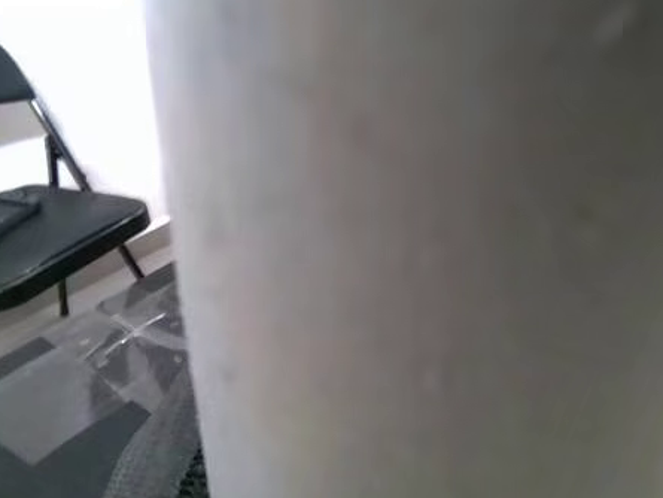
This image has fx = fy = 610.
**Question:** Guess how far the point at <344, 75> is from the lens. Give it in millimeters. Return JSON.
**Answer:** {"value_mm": 44}

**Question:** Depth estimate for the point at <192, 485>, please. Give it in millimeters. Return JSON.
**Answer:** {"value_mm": 65}

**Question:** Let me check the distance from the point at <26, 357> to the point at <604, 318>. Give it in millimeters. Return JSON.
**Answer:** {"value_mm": 333}

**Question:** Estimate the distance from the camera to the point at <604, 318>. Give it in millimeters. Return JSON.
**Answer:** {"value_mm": 48}

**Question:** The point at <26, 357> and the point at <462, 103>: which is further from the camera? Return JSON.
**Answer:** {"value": "point at <26, 357>"}

